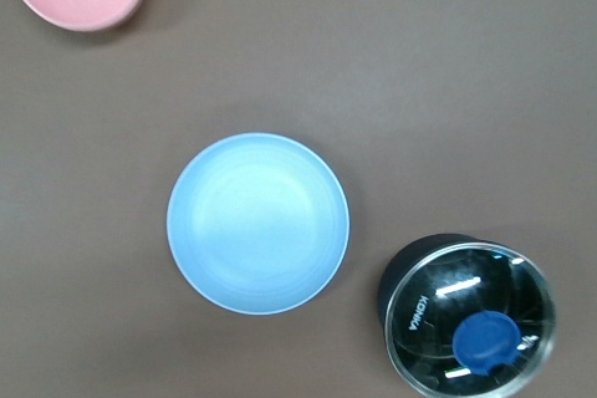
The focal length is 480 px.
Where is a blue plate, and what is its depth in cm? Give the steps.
Location: (259, 224)
Edges: (167, 224), (350, 224)
Size in the image = 350 - 167 = 183 px
True size ≈ 20.2 cm
Depth = focal length * true size / size in the image = 480 * 20.2 / 183 = 53.0 cm
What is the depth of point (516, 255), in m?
0.457
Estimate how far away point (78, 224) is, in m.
0.558
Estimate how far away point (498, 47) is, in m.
0.510
